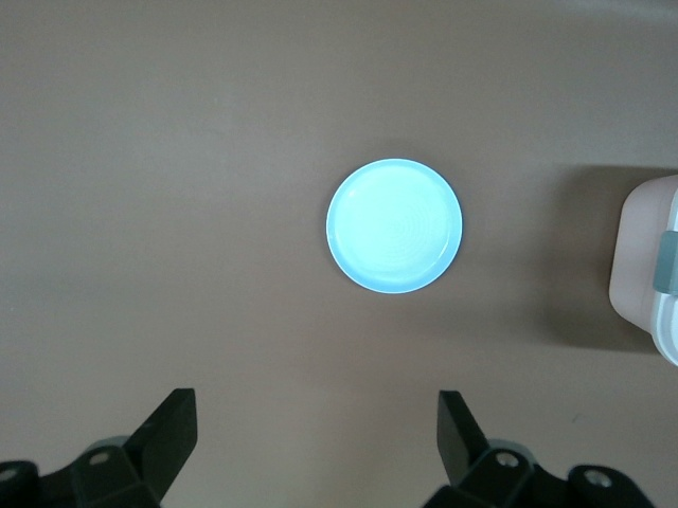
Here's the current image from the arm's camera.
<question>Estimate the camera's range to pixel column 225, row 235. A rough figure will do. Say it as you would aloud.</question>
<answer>twenty-four inches</answer>
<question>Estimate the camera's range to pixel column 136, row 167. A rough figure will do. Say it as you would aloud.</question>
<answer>twenty-four inches</answer>
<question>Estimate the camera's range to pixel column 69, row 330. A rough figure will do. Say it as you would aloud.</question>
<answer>twenty-five inches</answer>
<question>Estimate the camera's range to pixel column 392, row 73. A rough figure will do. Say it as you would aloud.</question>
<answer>twenty-two inches</answer>
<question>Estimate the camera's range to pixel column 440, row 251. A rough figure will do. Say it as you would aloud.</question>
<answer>twenty-three inches</answer>
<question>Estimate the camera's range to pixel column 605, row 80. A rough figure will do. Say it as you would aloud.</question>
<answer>twenty-one inches</answer>
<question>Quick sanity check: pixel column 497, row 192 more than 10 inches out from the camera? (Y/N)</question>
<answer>Y</answer>
